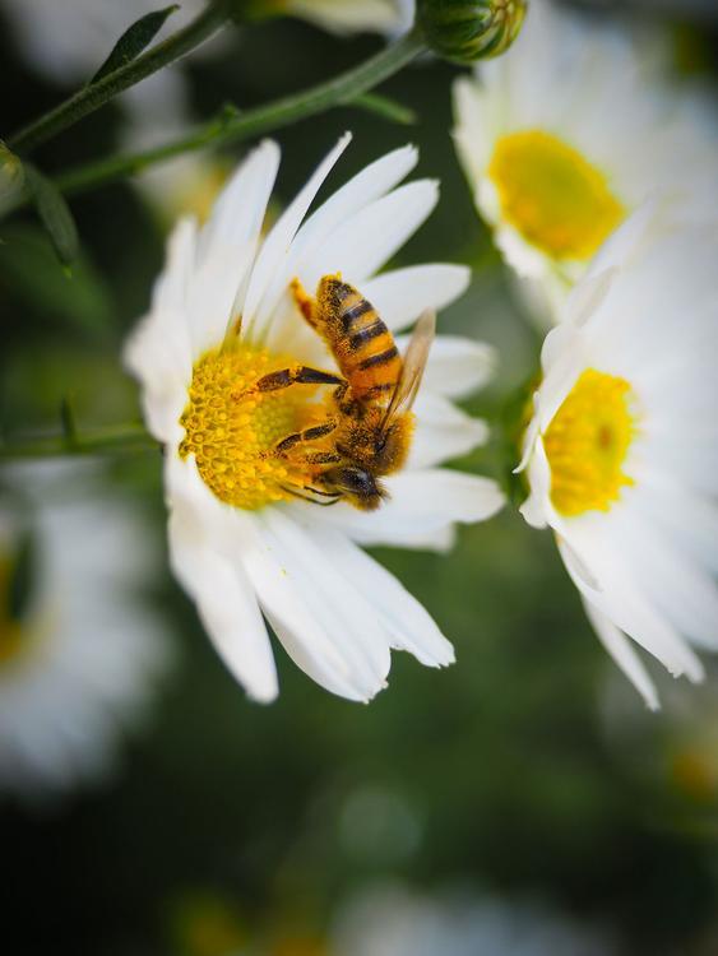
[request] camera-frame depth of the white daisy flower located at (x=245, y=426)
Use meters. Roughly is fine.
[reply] The white daisy flower located at (x=245, y=426) sits about 0.11 m away.
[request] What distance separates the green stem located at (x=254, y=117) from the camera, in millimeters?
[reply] Roughly 103 mm from the viewpoint.
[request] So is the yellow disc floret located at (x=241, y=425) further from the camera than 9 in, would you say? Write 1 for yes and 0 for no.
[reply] 0
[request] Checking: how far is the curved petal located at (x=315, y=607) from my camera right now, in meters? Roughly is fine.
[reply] Depth: 0.10 m.
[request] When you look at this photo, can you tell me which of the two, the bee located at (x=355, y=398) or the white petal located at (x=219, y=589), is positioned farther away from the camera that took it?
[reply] The bee sits farther back.
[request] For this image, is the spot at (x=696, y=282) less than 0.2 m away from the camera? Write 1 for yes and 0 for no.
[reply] 1
